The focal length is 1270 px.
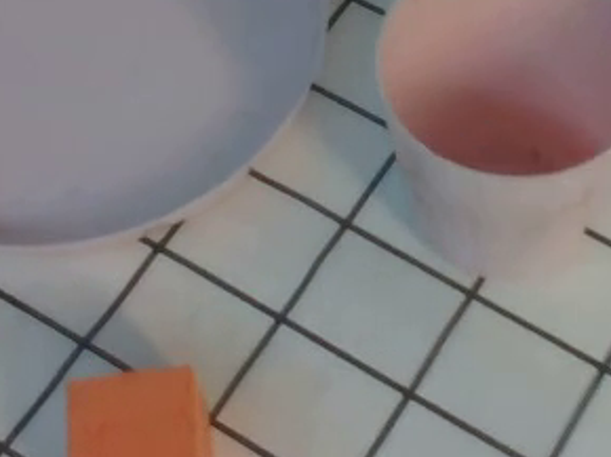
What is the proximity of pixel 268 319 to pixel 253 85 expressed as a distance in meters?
0.090

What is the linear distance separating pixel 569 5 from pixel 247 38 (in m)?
0.132

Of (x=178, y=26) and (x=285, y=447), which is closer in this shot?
(x=285, y=447)

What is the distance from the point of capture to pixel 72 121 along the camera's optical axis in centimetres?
47.4

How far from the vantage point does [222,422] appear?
1.404 ft

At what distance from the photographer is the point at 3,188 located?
0.464m

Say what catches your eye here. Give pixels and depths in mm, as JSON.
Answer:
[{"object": "upright cup", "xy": [510, 110], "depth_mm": 455}, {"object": "empty plate", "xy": [49, 17], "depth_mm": 497}]

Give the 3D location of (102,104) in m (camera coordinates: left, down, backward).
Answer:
(0.074, -0.046, -0.476)

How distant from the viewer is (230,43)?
48.3cm

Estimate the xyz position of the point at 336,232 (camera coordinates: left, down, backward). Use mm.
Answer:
(-11, 1, -455)

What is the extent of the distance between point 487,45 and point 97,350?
0.555 feet

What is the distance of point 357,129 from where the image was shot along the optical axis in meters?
0.474

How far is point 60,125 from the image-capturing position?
18.65 inches

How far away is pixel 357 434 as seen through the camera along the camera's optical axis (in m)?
0.419

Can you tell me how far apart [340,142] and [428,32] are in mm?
68

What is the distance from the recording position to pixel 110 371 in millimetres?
439

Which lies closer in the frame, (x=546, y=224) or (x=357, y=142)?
(x=546, y=224)
